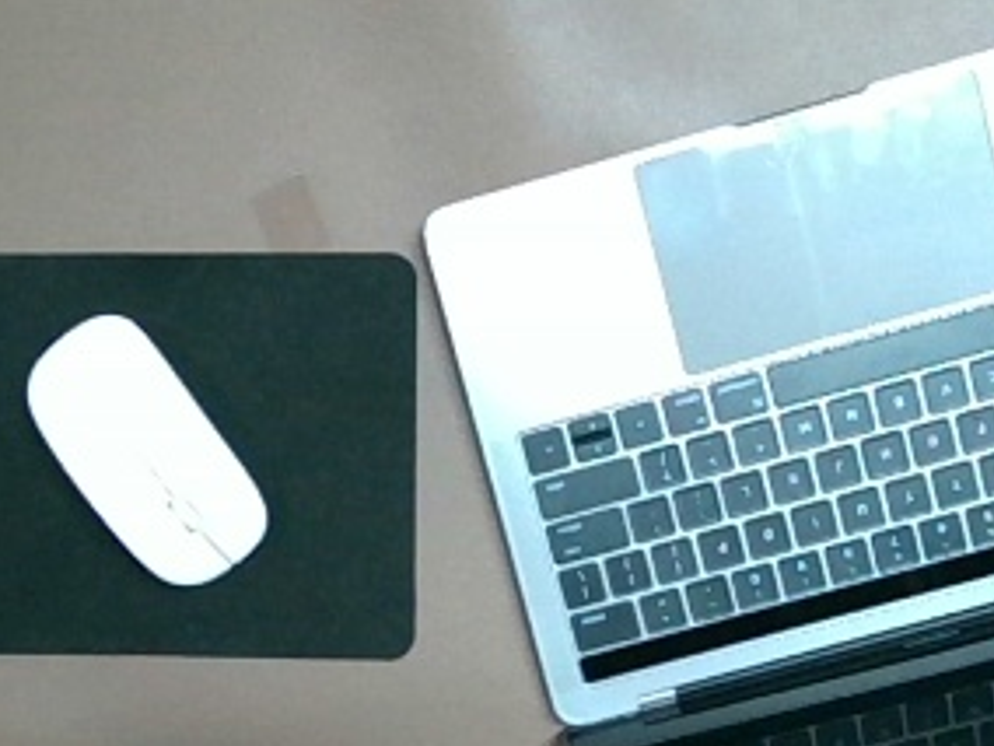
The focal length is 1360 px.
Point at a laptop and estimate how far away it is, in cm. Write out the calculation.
Pixel: (890, 365)
Endpoints: (805, 109), (948, 636)
Size in the image = sqrt((948 - 805)**2 + (636 - 109)**2) = 546 px
Real size ~ 21.2 cm
Depth = focal length * real size / size in the image = 1360 * 21.2 / 546 = 52.8 cm
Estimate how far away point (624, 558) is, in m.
0.536
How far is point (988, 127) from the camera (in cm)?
51.1
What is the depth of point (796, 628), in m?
0.537
